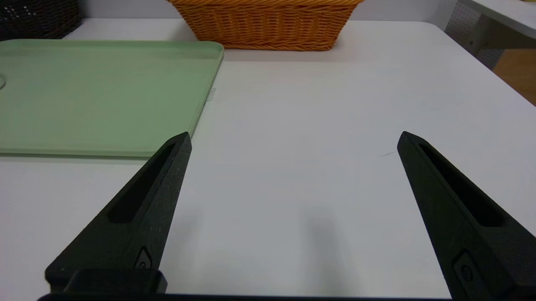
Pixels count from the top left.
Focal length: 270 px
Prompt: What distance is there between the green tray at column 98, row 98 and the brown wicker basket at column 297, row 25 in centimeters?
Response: The green tray at column 98, row 98 and the brown wicker basket at column 297, row 25 sit about 29.2 cm from each other.

